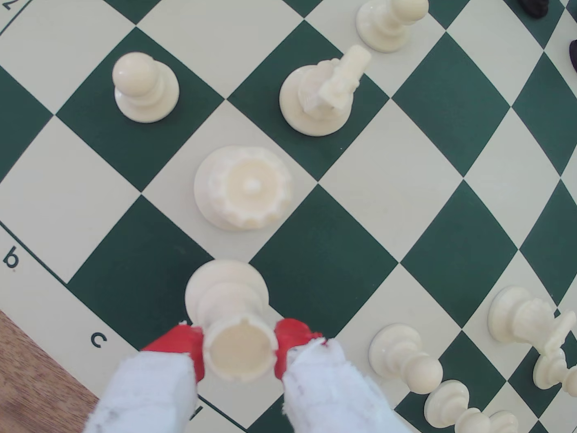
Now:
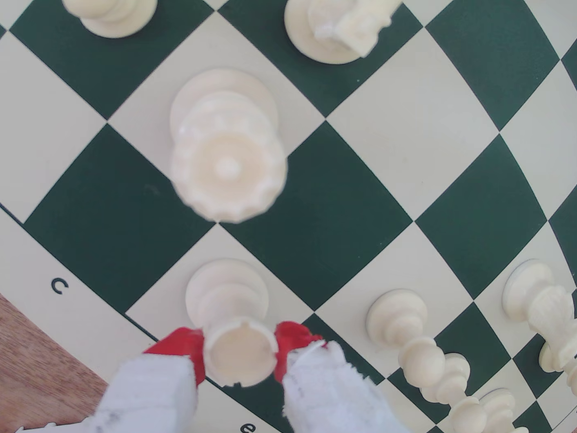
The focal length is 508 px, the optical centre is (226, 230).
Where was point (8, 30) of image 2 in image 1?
[54, 115]
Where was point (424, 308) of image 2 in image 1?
[418, 337]
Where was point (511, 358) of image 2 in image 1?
[506, 380]
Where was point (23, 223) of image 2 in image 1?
[66, 283]
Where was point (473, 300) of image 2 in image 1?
[462, 329]
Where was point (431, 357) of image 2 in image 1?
[427, 364]
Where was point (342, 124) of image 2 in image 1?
[332, 186]
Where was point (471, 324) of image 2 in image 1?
[462, 351]
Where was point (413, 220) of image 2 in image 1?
[399, 262]
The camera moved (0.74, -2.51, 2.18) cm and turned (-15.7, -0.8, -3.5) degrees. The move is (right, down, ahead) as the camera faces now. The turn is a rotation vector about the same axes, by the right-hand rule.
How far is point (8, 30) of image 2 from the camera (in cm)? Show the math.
Match in image 1: (54, 115)
Lens distortion: too large to triangulate
Estimated depth ≈ 10.5 cm
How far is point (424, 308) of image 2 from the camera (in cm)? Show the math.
Match in image 1: (418, 337)
Lens distortion: too large to triangulate
Estimated depth ≈ 13.1 cm
